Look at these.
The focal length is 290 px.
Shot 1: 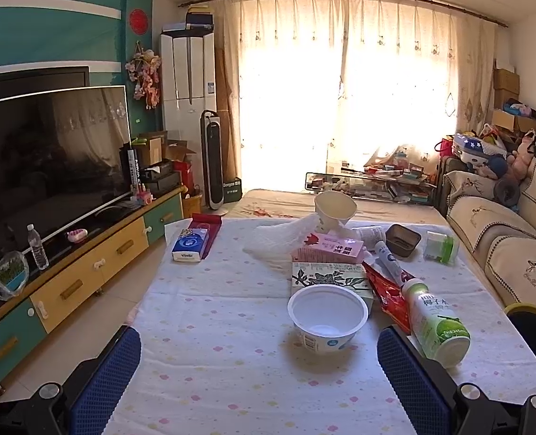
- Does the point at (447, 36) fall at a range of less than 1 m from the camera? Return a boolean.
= False
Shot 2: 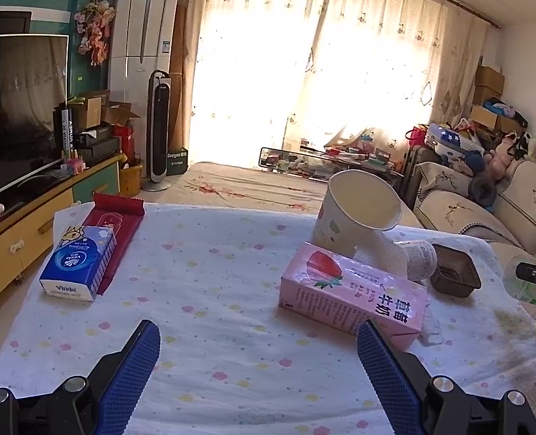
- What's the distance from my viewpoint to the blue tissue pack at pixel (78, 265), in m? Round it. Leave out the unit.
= 0.2
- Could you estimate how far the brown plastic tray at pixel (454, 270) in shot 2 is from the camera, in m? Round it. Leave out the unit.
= 0.3
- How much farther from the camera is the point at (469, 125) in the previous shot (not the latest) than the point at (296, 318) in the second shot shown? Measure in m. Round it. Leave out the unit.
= 2.2
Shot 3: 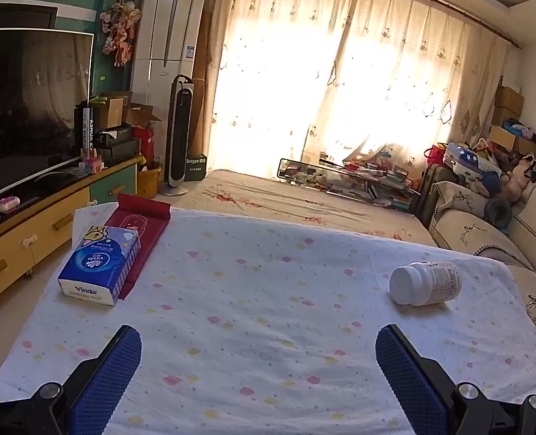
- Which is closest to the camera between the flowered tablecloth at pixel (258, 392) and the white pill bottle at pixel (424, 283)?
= flowered tablecloth
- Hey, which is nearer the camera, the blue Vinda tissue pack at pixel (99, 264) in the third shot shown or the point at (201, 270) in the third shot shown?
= blue Vinda tissue pack at pixel (99, 264) in the third shot shown
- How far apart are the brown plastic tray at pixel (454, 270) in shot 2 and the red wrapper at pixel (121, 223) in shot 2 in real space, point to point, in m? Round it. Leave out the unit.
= 0.4
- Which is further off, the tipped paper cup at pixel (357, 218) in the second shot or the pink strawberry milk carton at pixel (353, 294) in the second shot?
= tipped paper cup
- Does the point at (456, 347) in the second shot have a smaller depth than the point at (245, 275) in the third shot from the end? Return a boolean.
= True
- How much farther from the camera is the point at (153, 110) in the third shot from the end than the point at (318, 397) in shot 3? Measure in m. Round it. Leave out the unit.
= 2.3
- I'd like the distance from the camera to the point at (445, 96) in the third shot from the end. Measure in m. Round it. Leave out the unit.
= 2.4
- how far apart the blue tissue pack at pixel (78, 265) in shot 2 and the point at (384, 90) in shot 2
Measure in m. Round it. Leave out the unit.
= 2.8
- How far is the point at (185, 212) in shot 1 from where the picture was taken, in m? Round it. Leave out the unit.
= 2.4
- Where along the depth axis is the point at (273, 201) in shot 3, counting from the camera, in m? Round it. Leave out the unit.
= 2.0
